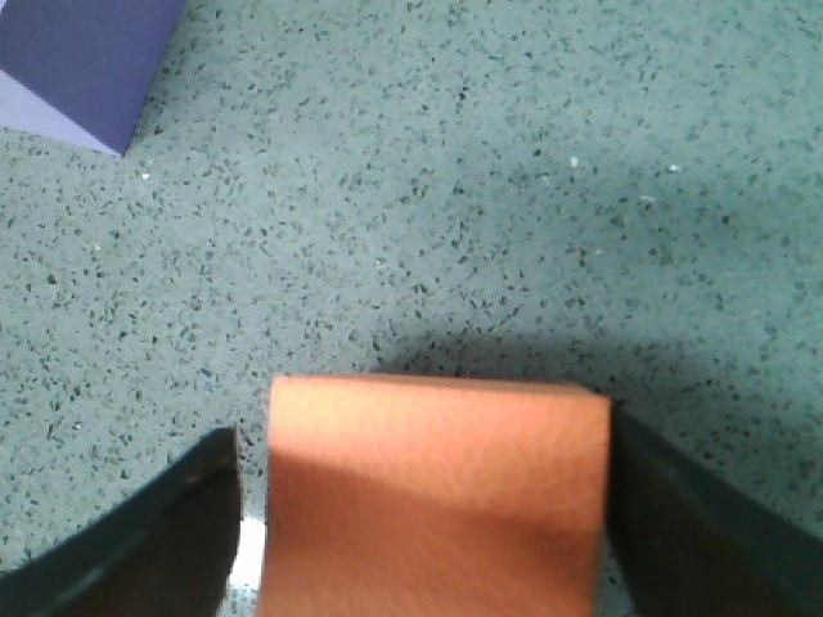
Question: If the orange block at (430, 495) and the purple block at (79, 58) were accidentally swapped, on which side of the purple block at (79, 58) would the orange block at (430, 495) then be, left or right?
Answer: left

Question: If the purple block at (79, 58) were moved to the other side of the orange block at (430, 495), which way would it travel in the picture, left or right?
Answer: right

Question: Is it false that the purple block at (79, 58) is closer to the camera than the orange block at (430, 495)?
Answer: yes

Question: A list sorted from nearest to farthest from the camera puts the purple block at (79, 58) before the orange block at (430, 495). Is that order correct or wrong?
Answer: wrong

